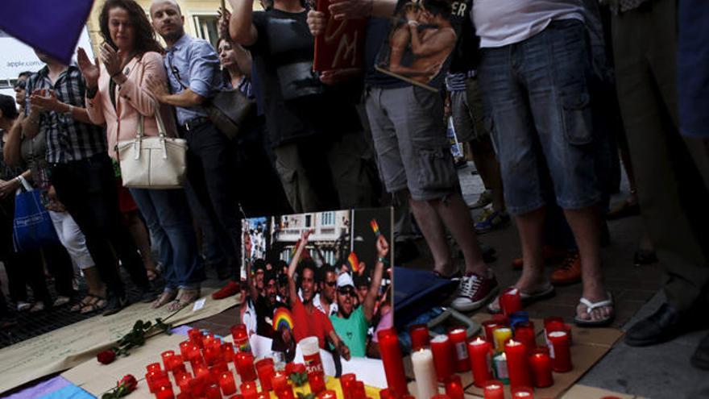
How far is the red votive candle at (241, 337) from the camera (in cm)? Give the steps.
Edge pixels: (237, 324), (245, 351)
Actual size ≈ 12.2 cm
Apparent size = √((245 − 237)² + (351 − 324)²) = 28 px
Focal length ≈ 570 px
Distance from the camera = focal length × actual size / apparent size = 570 × 12.2 / 28 = 248.4 cm
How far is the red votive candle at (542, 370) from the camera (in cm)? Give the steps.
Edge pixels: (538, 348), (544, 388)
Actual size ≈ 11.7 cm
Apparent size = √((544 − 538)² + (388 − 348)²) = 40 px
Distance from the camera = focal length × actual size / apparent size = 570 × 11.7 / 40 = 166.7 cm
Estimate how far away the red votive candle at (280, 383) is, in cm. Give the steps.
Edge pixels: (278, 371), (278, 392)
Actual size ≈ 6.6 cm
Apparent size = 392 − 371 = 21 px
Distance from the camera = focal length × actual size / apparent size = 570 × 6.6 / 21 = 179.1 cm
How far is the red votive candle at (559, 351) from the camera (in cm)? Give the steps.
Edge pixels: (557, 330), (563, 373)
Actual size ≈ 12.8 cm
Apparent size = √((563 − 557)² + (373 − 330)²) = 43 px
Distance from the camera = focal length × actual size / apparent size = 570 × 12.8 / 43 = 169.7 cm
